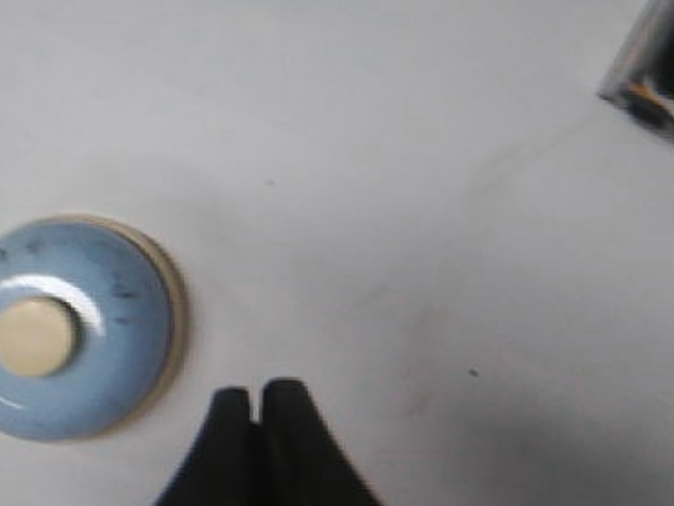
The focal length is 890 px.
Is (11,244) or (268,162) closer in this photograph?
(11,244)

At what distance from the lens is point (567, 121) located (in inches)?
10.16

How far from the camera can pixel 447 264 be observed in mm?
256

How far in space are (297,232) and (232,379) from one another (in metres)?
0.04

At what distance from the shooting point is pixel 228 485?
88mm

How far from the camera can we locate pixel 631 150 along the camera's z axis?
0.852ft

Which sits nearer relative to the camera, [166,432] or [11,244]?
[11,244]

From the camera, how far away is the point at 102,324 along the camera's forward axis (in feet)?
0.70

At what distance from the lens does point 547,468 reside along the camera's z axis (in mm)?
259

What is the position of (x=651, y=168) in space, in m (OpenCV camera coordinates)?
(0.087, -0.024, 0.260)

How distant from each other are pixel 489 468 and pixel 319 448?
17.1 centimetres

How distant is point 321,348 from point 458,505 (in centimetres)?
5.7

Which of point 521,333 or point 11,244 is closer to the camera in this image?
point 11,244

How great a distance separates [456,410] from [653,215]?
0.08 meters

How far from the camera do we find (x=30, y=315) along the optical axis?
206mm

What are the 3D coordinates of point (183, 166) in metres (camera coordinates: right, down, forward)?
(-0.044, -0.025, 0.252)

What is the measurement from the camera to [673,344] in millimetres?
261

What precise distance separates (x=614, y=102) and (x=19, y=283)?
0.547 ft

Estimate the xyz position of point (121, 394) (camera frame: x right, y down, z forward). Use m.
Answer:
(-0.054, 0.035, 0.222)

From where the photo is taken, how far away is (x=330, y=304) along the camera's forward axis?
0.25 metres

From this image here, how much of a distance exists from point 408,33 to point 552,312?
8.8 cm
